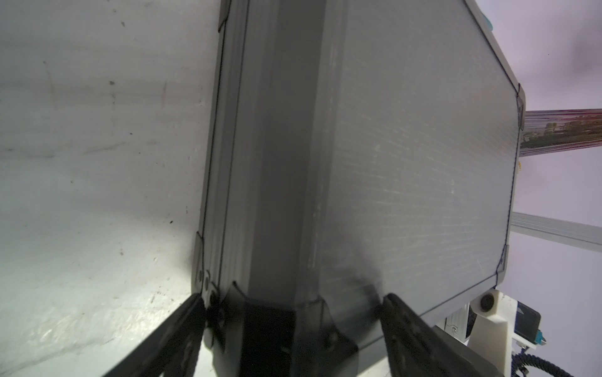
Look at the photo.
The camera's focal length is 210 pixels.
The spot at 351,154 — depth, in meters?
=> 0.082 m
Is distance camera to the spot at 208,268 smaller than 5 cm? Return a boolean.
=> false
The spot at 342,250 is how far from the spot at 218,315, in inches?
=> 2.1 in
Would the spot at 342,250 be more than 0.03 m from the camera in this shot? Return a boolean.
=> true
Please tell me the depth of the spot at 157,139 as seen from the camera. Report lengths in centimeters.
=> 12.8 cm
